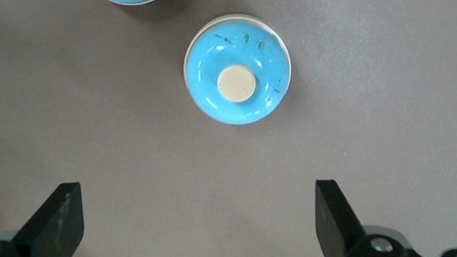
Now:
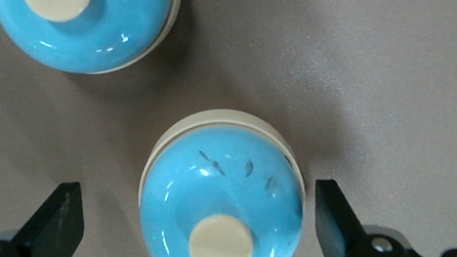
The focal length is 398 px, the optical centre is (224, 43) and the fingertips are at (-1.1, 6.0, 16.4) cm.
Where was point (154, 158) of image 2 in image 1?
[190, 49]
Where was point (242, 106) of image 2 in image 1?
[238, 10]
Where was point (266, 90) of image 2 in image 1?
out of view
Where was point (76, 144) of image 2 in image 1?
[136, 54]
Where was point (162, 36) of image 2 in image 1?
out of view
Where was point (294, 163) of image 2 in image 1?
[276, 35]
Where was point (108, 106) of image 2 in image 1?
[154, 28]
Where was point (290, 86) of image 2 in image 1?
out of view
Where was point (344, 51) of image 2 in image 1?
out of view
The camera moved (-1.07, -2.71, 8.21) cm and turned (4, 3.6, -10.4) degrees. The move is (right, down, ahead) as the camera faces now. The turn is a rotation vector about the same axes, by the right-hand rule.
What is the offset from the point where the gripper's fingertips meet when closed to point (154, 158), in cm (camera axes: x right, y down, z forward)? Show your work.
Match in image 1: (190, 49)
Lens distortion: small
Corrected for the turn = (190, 49) rotated by (-4, -3.6, 10.4) degrees = (162, 68)
Parallax in y = 68 - 158 = -90 px
Pixels from centre = 68 - 43 = 25 px
Depth = (focal length * move down - pixels from centre * move ahead) / parallax = (398 * (-2.71) - 25 * 8.21) / (-90) = (-1078.58 - 205.25) / (-90) = -1283.83 / (-90) = 14.3 cm
Right of the camera = (x - centre x) * depth / focal length = (154 - 224) * 14.3 / 398 = -2.5 cm
Down from the camera = (y - centre y) * depth / focal length = (158 - 43) * 14.3 / 398 = 4.1 cm
Offset = (right, down, depth) - fingertips = (-2.5, 4.1, 14.3) - (-1.1, 6.0, 16.4) = (-1.4, -1.9, -2.1) cm
Would closing now pinch that exact spot? no
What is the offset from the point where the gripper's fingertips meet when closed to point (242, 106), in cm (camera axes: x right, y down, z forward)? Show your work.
Match in image 1: (238, 10)
Lens distortion: small
Corrected for the turn = (238, 10) rotated by (-4, -3.6, 10.4) degrees = (216, 39)
Parallax in y = 39 - 106 = -67 px
Pixels from centre = 39 - 43 = -4 px
Depth = (focal length * move down - pixels from centre * move ahead) / parallax = (398 * (-2.71) - (-4) * 8.21) / (-67) = (-1078.58 - (-32.84)) / (-67) = -1045.74 / (-67) = 15.6 cm
Right of the camera = (x - centre x) * depth / focal length = (242 - 224) * 15.6 / 398 = 0.7 cm
Down from the camera = (y - centre y) * depth / focal length = (106 - 43) * 15.6 / 398 = 2.5 cm
Offset = (right, down, depth) - fingertips = (0.7, 2.5, 15.6) - (-1.1, 6.0, 16.4) = (1.8, -3.5, -0.8) cm
Would closing now pinch that exact spot? no
